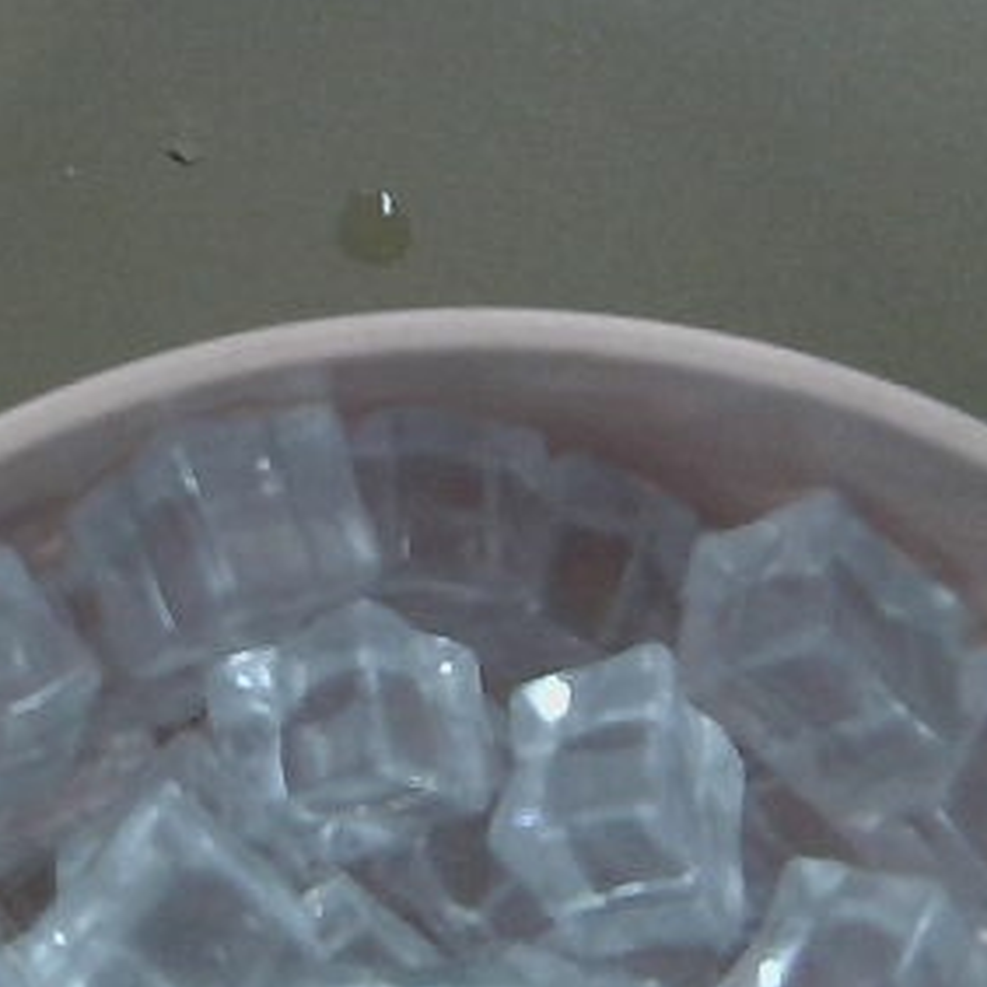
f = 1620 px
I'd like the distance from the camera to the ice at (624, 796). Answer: 17.5 centimetres
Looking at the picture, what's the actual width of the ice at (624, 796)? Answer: 2.5 centimetres
